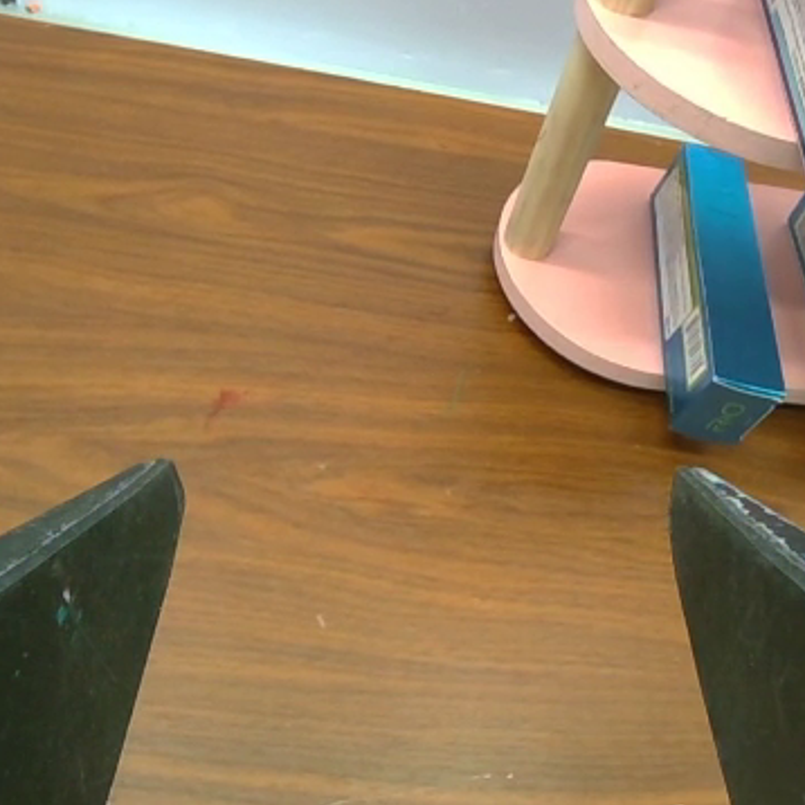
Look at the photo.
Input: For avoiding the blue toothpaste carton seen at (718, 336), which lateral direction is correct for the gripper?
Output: left
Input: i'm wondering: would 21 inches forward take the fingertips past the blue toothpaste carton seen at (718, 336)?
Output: yes
